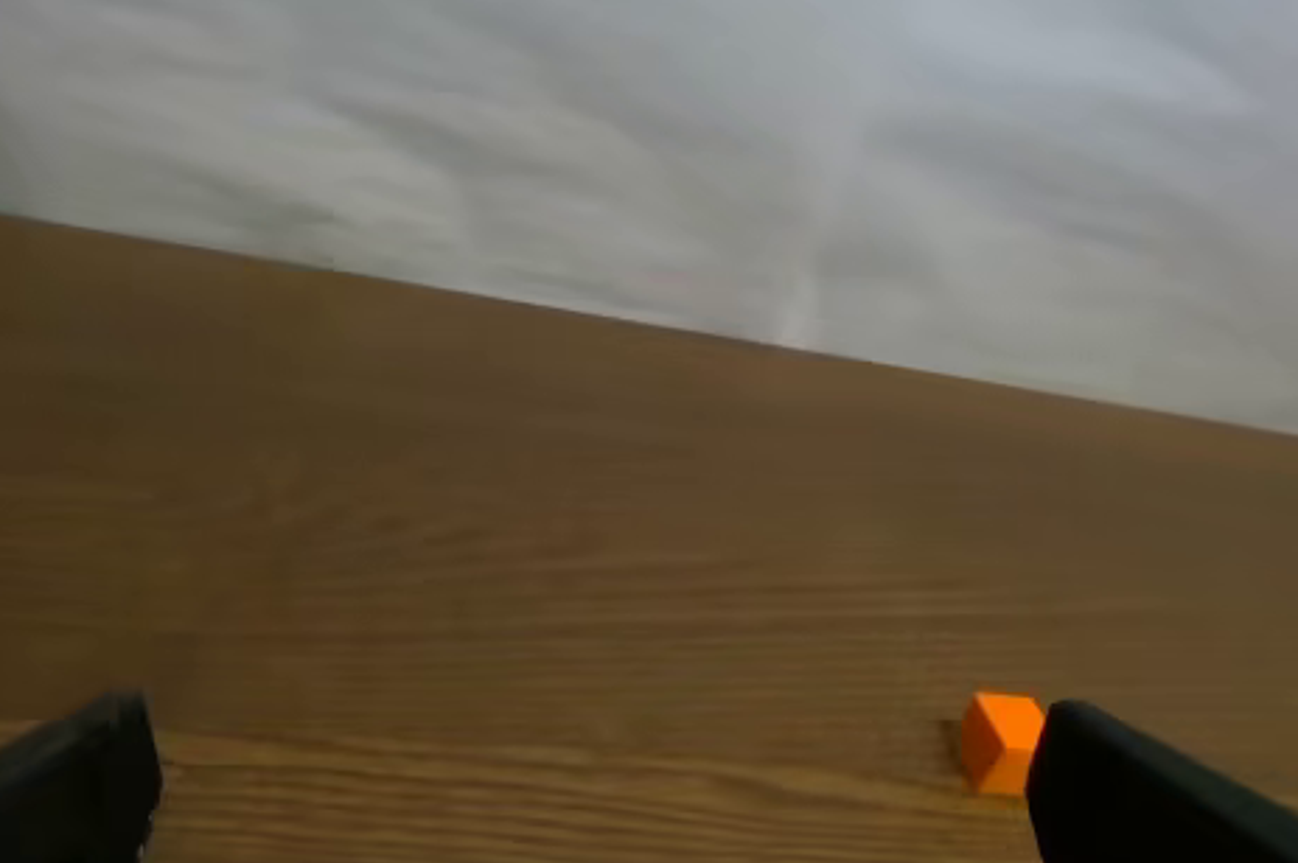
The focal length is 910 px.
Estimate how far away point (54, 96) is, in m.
0.557
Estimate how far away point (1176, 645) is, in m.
0.457
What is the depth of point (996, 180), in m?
0.637
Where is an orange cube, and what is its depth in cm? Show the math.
Location: (1005, 721)
Endpoints: (1002, 696), (1002, 794)
Apparent span = 794 - 696 = 98 px
Actual span ~ 3.6 cm
Distance from the camera = focal length * actual span / apparent span = 910 * 3.6 / 98 = 33.4 cm
